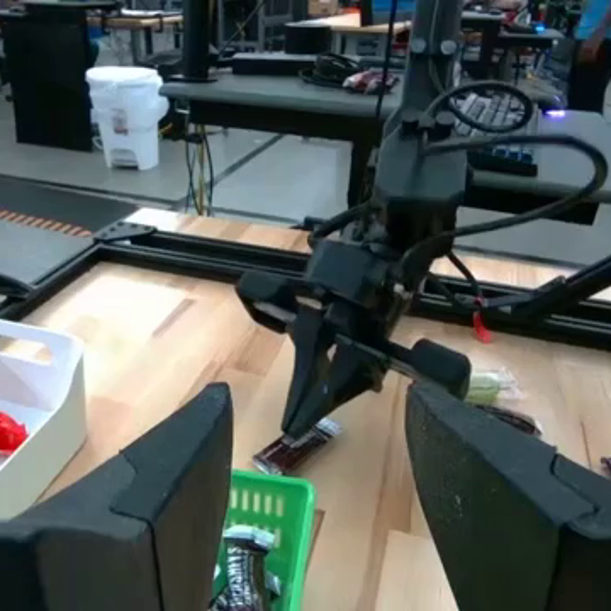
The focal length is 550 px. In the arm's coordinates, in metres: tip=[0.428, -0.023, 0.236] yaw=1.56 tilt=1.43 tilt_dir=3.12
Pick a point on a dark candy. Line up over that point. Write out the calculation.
Dark candy: pixel (294, 450)
Spot straight below the gripper: below the picture
Offset right in the picture ≈ 0.020 m
Offset up in the picture ≈ 0.235 m
Picture right, in the arm's axes = (cos(yaw), sin(yaw)) = (cos(1.56), sin(1.56)) = (0.011, 1.000)
Picture up, in the arm's axes = (-sin(yaw), cos(yaw)) = (-1.000, 0.011)
Move = offset right × picture right + offset up × picture up = 0.020 × (0.011, 1.000) + 0.235 × (-1.000, 0.011) = (-0.235, 0.023) m
New position = tip + move = (0.428, -0.023) + (-0.235, 0.023) = (0.193, 0.000) m
Length of the move = √((-0.235)² + 0.023²) = 0.236 m
Lined up before moving (within 0.02 m)? 0.236 ≥ 0.02, so no
